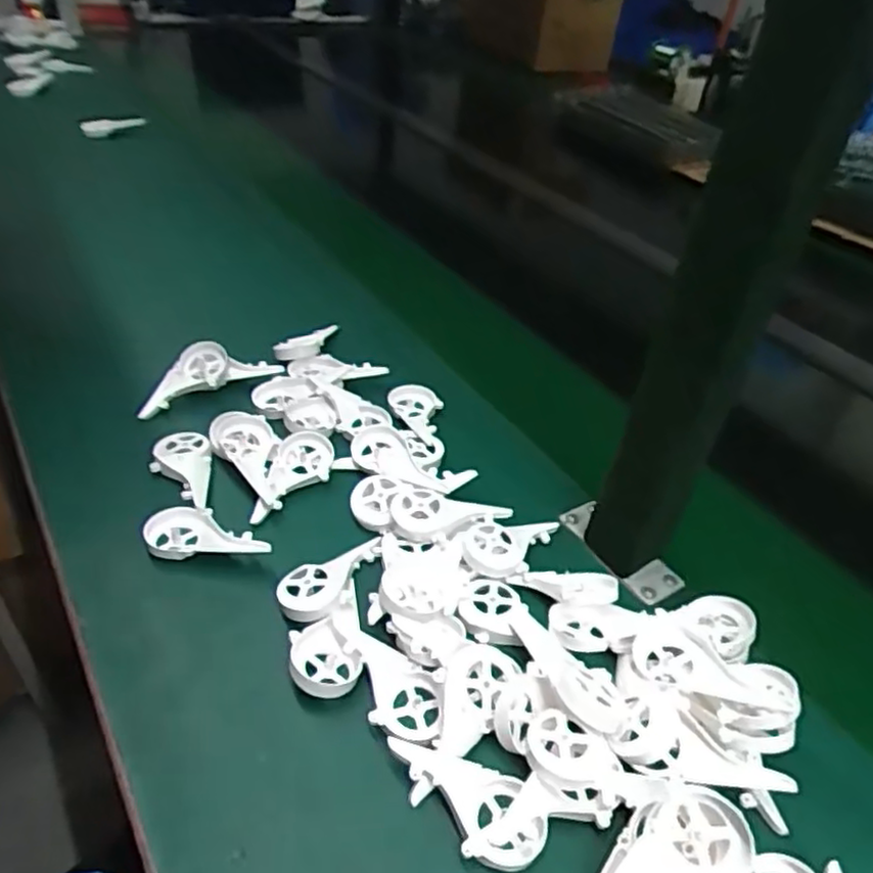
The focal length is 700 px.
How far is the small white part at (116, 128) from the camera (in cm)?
108.4
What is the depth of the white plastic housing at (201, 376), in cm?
64.1
